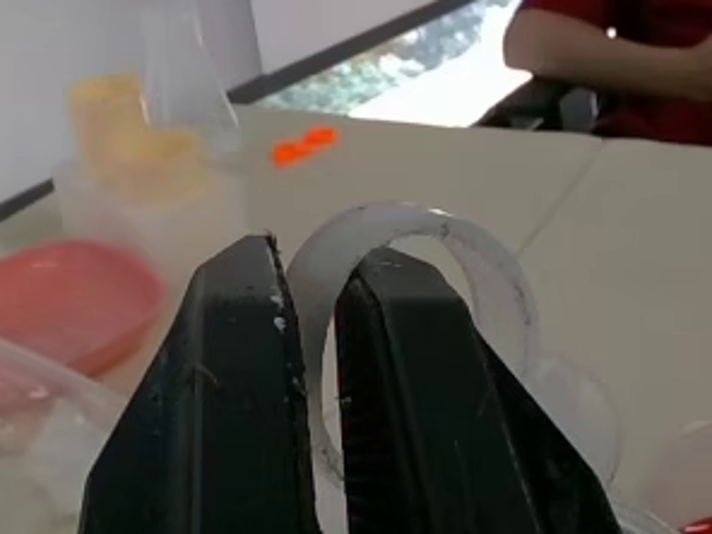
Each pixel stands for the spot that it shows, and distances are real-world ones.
| point x=669, y=20 to point x=222, y=424 dist | 1189 millimeters. |
| point x=181, y=119 to point x=395, y=316 dist | 662 millimeters. |
| point x=265, y=273 to point x=686, y=27 dist | 1163 millimeters. |
| depth to point x=181, y=119 | 715 millimeters. |
